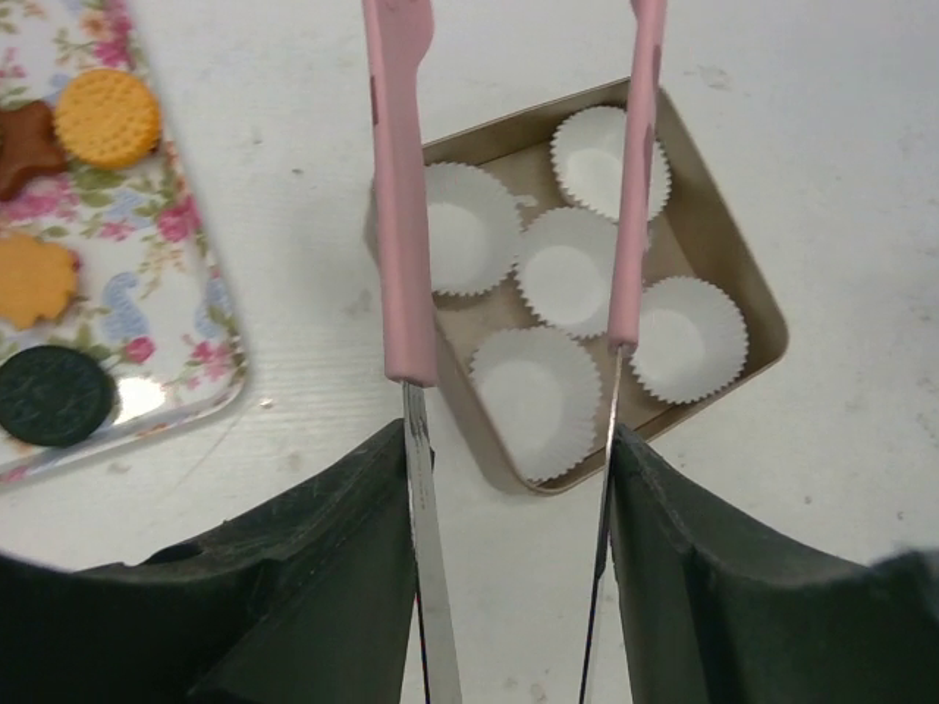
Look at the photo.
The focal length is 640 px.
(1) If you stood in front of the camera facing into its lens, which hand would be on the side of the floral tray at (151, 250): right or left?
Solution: right
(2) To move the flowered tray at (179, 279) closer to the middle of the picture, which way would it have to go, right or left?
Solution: right
